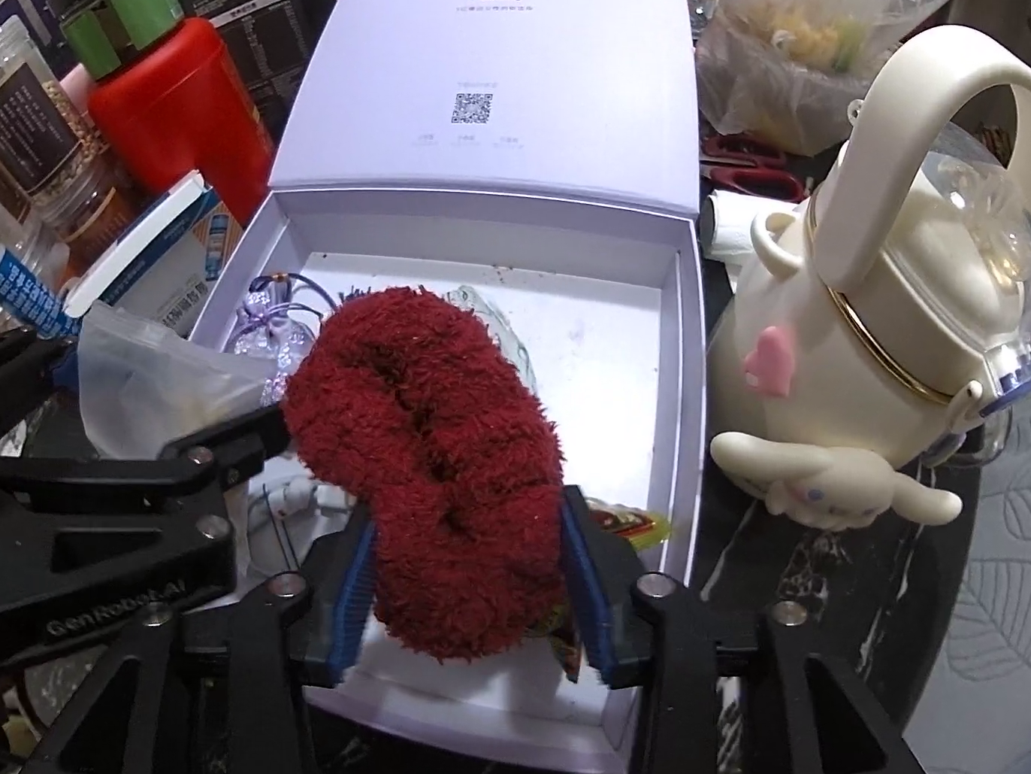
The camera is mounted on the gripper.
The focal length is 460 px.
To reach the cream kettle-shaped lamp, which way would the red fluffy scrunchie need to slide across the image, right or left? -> right
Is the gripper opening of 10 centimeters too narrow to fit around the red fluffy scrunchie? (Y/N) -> N
